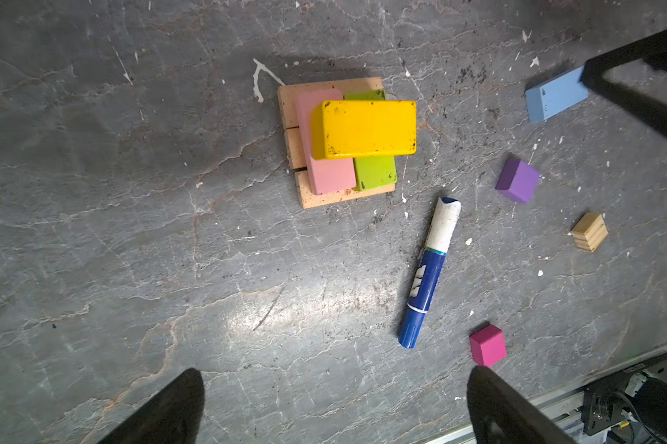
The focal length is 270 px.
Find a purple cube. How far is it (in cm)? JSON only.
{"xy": [519, 178], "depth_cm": 25.3}
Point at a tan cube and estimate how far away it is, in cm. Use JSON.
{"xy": [589, 231], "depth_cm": 29.9}
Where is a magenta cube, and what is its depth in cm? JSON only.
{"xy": [487, 341], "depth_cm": 27.4}
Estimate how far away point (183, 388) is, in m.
0.081
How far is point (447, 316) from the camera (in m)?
0.272
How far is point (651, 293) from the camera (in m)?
0.385
